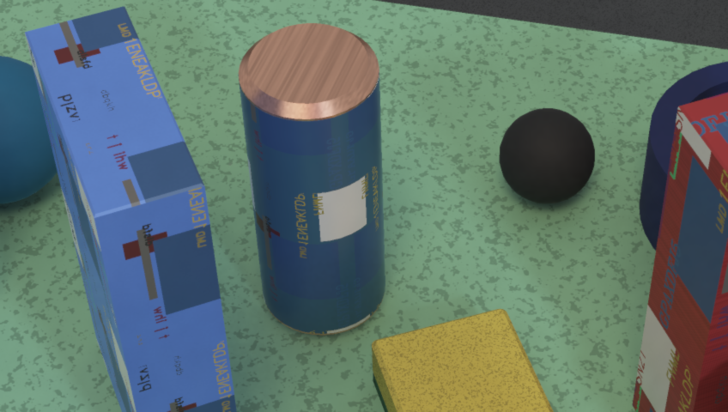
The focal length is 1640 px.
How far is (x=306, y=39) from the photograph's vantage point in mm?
624

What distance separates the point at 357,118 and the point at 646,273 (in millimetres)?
175

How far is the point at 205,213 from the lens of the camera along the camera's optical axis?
1.728ft

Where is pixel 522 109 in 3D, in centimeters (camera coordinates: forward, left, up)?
(78.8, -7.6, 4.6)

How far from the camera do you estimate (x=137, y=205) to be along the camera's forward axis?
1.683ft

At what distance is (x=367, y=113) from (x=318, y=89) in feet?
0.07

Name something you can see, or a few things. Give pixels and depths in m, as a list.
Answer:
- can (316, 175): 0.622 m

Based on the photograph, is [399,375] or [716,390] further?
[399,375]

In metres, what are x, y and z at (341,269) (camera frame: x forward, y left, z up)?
(0.664, 0.009, -0.026)

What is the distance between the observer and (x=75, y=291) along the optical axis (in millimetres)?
718

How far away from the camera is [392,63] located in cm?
81.3

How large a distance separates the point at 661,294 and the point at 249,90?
17.0 cm

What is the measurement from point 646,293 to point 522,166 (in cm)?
7.7

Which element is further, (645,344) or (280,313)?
(280,313)

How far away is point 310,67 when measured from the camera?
0.61 meters

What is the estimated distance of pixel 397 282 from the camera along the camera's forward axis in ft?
2.35

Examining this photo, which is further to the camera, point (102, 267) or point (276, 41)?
point (276, 41)

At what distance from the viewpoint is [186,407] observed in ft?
1.95
